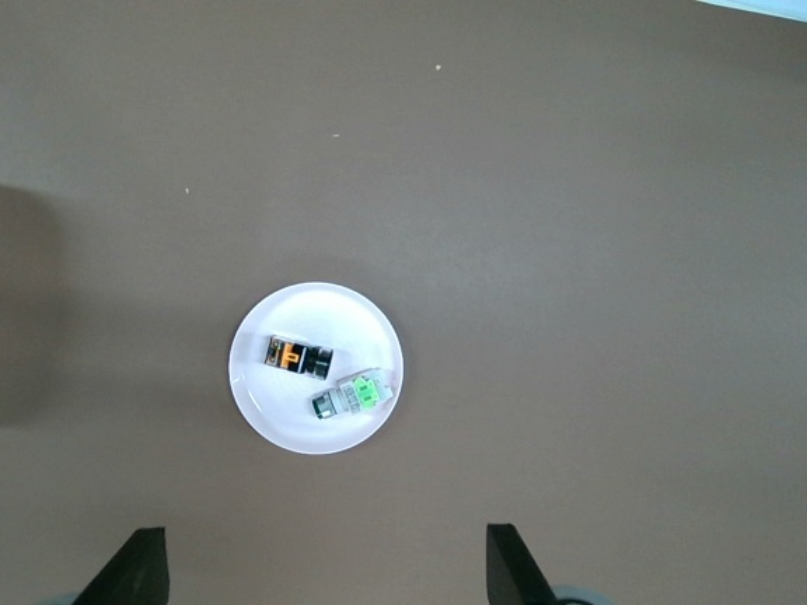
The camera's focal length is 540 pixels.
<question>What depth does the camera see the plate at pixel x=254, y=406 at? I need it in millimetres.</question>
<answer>582 mm.</answer>
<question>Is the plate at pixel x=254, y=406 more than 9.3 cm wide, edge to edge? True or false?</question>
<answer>True.</answer>
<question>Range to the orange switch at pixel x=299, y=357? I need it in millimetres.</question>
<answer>567 mm.</answer>
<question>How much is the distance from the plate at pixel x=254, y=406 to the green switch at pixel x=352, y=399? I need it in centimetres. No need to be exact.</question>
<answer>11 cm.</answer>
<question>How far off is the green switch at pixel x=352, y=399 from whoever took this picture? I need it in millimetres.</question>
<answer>570 mm.</answer>
